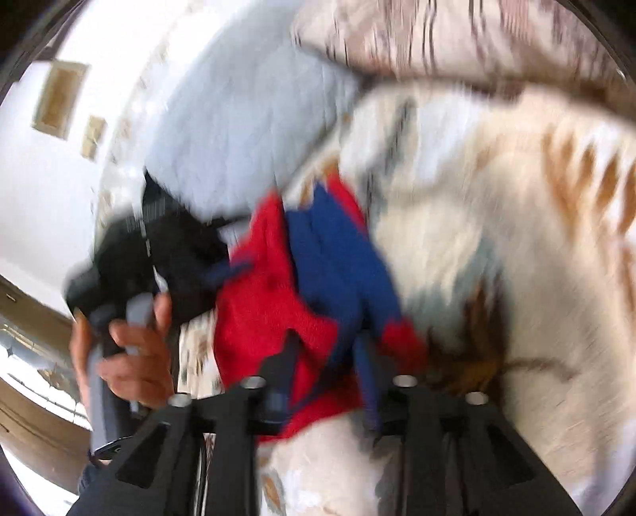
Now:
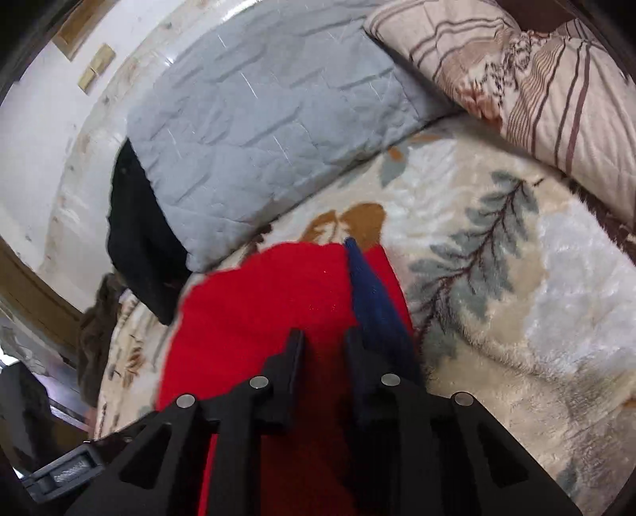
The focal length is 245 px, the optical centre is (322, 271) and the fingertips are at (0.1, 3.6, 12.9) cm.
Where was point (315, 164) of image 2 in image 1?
[294, 145]
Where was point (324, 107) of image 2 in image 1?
[286, 106]
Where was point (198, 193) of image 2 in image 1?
[220, 195]
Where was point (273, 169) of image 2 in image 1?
[268, 159]
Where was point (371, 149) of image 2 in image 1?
[329, 121]
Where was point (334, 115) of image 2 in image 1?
[295, 108]
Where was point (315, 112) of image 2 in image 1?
[282, 111]
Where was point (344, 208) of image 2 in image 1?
[319, 164]
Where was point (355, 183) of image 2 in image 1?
[324, 146]
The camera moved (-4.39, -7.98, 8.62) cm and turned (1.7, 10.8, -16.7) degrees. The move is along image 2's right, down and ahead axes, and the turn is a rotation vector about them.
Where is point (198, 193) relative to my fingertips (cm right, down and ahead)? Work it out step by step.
Same point in image 1: (220, 195)
Lens distortion: too large to triangulate
Depth by eye ≈ 28.4 cm
Right of the camera ≈ -16.5 cm
Down from the camera ≈ -10.3 cm
From the fingertips = (right, down, depth) - fingertips = (-16.5, -10.3, 28.4) - (0.1, 3.6, 12.9) = (-16.6, -13.9, 15.5) cm
Would the fingertips close on that exact spot? no
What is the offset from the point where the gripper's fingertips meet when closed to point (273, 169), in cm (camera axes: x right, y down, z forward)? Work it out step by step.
Same point in image 1: (268, 159)
Lens distortion: too large to triangulate
Depth by eye ≈ 26.9 cm
Right of the camera ≈ -5.9 cm
Down from the camera ≈ -12.1 cm
From the fingertips = (right, down, depth) - fingertips = (-5.9, -12.1, 26.9) - (0.1, 3.6, 12.9) = (-6.0, -15.7, 14.0) cm
Would the fingertips close on that exact spot? no
